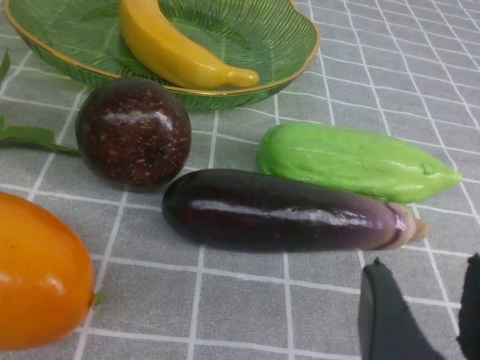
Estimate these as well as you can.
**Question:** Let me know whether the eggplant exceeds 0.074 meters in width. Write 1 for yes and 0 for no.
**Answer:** 0

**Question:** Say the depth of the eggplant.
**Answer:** 0.242 meters

